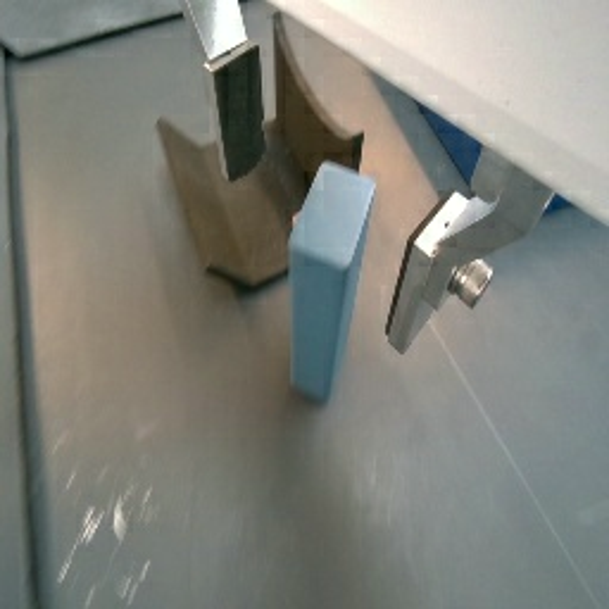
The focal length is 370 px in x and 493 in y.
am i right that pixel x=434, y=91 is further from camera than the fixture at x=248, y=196 no
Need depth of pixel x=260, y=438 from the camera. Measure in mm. 217 millimetres
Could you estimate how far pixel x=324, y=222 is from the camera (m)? 0.15 metres
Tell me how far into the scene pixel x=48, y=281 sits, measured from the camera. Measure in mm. 263 millimetres
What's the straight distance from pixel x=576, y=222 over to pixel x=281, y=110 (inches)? 10 inches
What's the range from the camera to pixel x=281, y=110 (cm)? 31 centimetres
